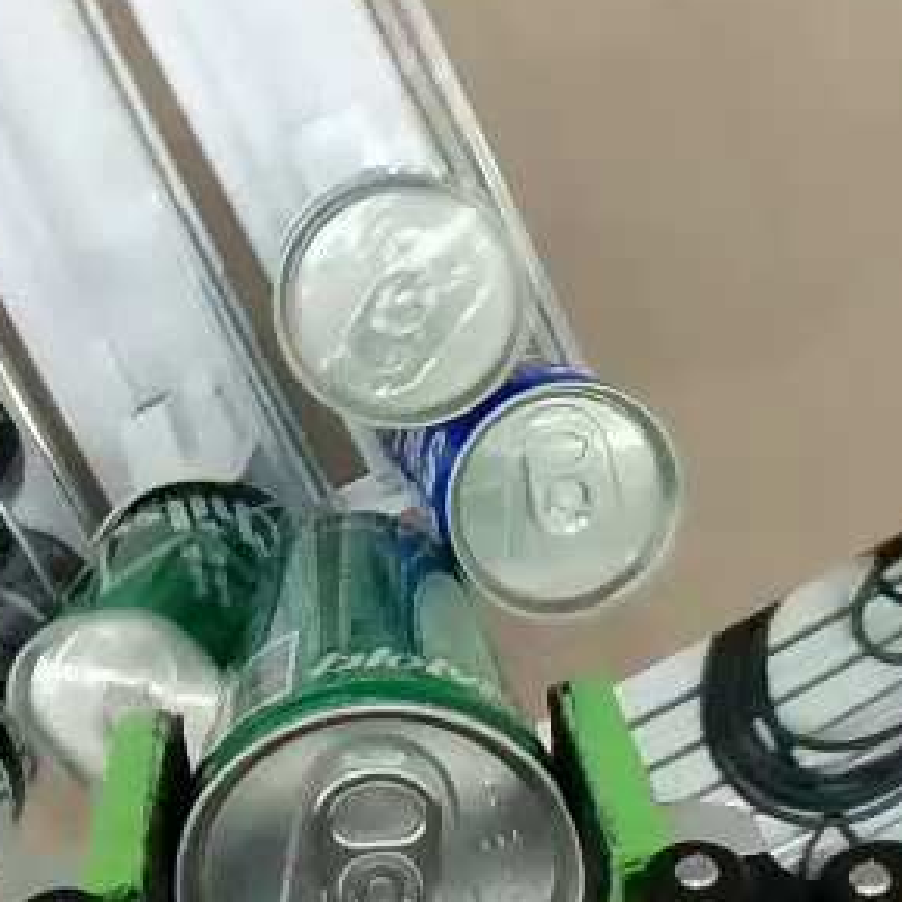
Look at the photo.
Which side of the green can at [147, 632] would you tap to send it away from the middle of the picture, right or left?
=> Right
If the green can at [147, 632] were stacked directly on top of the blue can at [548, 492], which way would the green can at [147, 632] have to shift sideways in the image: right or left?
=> Right
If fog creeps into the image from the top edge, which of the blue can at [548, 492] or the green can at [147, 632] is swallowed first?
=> The blue can
